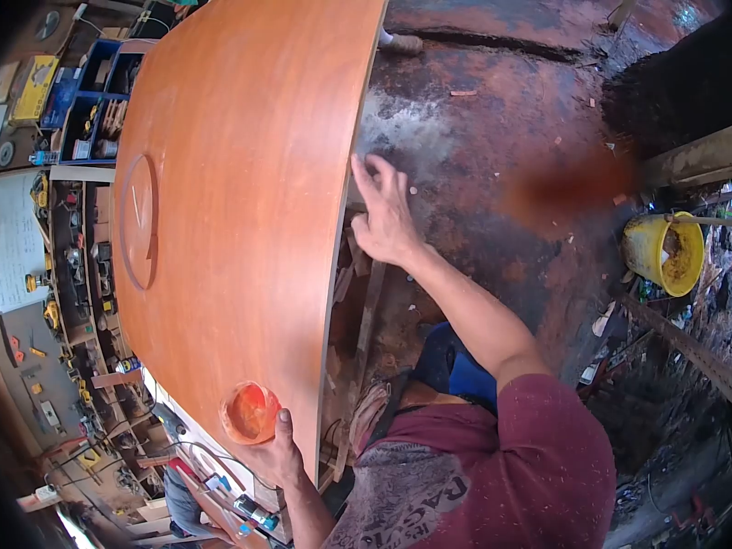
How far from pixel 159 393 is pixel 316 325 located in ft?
3.96

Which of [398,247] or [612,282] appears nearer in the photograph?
[398,247]

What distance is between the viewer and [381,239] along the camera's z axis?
1.207 ft

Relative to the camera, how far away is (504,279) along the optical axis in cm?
114.8

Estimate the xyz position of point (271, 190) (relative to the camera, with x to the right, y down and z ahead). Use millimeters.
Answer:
(-155, -135, 425)

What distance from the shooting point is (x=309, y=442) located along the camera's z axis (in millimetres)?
508

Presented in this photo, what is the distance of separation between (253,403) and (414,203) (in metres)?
1.12

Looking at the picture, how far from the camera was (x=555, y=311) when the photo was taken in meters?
1.03

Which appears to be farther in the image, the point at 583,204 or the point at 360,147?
the point at 360,147

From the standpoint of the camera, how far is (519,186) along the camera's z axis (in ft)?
3.37

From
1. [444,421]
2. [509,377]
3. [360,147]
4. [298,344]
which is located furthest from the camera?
[360,147]

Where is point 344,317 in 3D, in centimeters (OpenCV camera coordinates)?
(-11.8, 23.9, 154.2)

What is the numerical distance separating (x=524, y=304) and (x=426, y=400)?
87.3cm

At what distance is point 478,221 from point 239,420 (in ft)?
3.78

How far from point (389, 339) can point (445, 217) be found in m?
0.67

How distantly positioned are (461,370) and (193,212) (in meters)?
0.66

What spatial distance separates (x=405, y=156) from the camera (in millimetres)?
1247

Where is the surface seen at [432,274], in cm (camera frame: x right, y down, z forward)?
(8.8, 0.0, 36.8)

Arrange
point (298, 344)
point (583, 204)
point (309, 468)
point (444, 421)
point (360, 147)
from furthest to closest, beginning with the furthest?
point (360, 147) → point (583, 204) → point (309, 468) → point (298, 344) → point (444, 421)

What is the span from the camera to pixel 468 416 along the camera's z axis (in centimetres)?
40.2

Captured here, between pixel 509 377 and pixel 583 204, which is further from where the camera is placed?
pixel 583 204

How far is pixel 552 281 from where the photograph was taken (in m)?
1.03

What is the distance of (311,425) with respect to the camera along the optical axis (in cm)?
48.9
